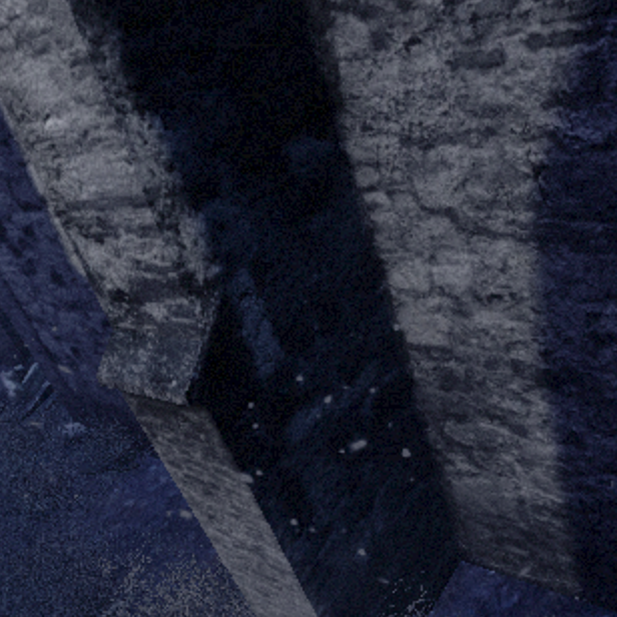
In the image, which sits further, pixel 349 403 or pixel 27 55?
pixel 349 403

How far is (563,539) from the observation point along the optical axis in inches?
131

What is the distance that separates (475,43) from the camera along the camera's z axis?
230 centimetres

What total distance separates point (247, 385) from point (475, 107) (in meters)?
1.36

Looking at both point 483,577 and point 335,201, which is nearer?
point 335,201

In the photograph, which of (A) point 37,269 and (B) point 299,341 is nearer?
(B) point 299,341

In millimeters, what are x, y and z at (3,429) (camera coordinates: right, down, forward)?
(-3396, 1374, 7143)

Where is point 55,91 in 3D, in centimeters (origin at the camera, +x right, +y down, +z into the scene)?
(-82, -70, 216)

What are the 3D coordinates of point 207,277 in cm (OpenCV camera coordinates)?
(-37, -10, 236)

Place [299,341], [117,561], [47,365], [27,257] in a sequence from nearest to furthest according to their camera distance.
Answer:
[299,341], [117,561], [27,257], [47,365]

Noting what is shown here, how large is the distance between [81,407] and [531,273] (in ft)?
17.5

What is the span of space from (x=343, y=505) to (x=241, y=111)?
6.05 ft

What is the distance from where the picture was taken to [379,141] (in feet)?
9.02

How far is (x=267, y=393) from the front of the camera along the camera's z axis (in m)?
2.62

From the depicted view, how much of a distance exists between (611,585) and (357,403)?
5.71ft

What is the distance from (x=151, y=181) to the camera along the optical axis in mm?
2158

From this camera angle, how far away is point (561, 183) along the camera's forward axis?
7.75 ft

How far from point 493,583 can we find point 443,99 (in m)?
2.88

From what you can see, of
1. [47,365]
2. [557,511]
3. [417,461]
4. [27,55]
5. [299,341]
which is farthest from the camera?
[47,365]

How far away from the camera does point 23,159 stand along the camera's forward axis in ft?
15.2

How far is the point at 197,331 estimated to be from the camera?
2355 mm

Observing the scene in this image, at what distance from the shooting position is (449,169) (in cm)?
261

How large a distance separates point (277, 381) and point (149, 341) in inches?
21.4
